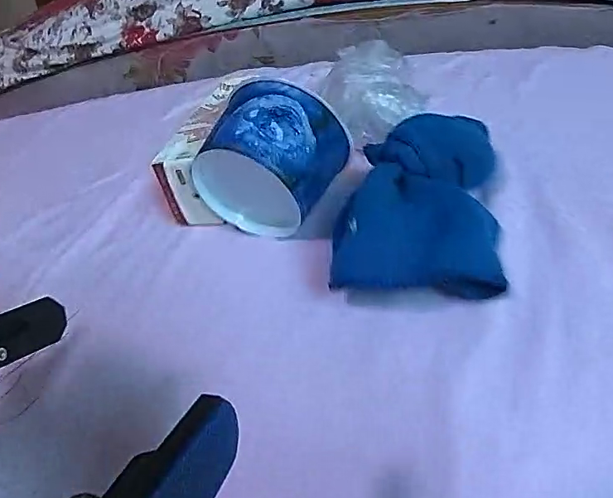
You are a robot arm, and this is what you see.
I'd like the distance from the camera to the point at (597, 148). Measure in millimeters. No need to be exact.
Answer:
272 millimeters
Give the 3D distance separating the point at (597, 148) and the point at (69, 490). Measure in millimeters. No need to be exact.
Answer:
353 millimeters
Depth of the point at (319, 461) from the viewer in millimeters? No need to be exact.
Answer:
188 millimeters
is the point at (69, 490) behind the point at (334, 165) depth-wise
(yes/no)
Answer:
no
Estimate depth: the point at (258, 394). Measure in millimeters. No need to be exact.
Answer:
221 millimeters
